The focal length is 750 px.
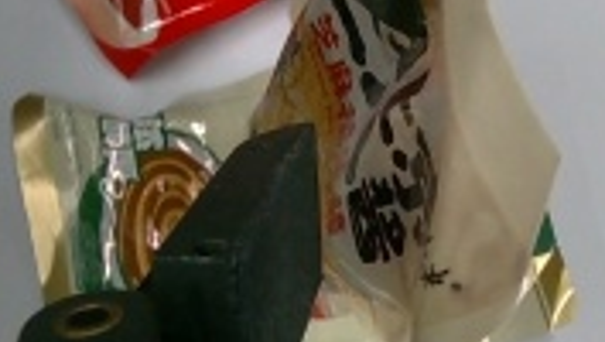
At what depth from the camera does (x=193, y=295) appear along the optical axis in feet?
0.24

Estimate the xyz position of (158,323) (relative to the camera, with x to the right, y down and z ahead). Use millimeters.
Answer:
(-13, 14, 73)

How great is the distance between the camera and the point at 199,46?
0.30 metres

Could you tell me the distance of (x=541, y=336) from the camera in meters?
0.28

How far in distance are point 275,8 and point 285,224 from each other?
0.23 meters

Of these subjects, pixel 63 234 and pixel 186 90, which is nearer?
pixel 63 234

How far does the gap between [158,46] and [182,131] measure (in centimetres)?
3.8

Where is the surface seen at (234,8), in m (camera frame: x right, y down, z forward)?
(-0.025, -0.063, 0.293)

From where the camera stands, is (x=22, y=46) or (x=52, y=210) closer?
(x=52, y=210)

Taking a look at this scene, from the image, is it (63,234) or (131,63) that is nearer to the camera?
(63,234)

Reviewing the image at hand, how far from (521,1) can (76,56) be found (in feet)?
0.61

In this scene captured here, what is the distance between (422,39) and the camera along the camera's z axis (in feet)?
0.37

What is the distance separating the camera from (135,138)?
0.867 feet

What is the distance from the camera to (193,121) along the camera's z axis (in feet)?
0.89

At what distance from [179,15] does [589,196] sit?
0.583 feet

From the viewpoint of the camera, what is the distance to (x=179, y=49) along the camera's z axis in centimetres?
29.6

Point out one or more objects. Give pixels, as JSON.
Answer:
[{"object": "spouted pouch", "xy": [435, 182]}]

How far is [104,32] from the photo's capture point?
287 millimetres
